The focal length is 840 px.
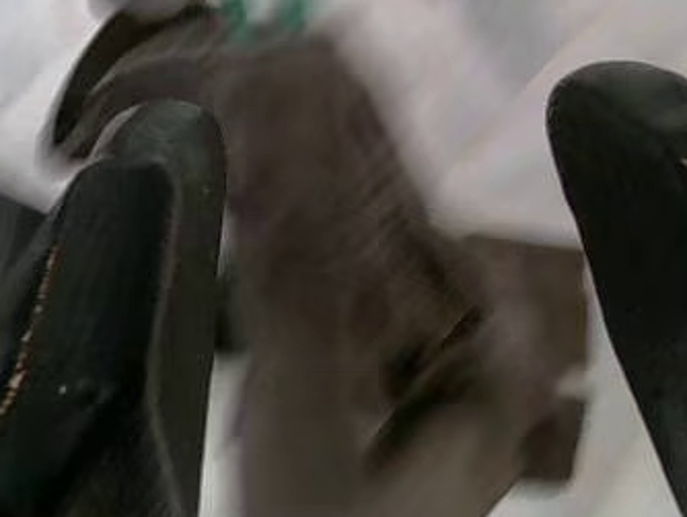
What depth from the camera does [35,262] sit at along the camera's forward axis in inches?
2.67

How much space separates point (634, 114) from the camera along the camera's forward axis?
0.081 metres

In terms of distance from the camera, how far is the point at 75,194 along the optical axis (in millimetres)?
72

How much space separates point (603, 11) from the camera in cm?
87.4

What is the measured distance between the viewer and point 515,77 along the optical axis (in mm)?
875

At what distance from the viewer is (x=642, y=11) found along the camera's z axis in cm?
87.3

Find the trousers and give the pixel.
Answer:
(356, 299)

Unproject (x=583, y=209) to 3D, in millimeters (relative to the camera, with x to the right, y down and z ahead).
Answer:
(27, -6, 93)

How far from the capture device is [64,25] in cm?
88.3

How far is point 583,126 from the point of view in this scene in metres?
0.091
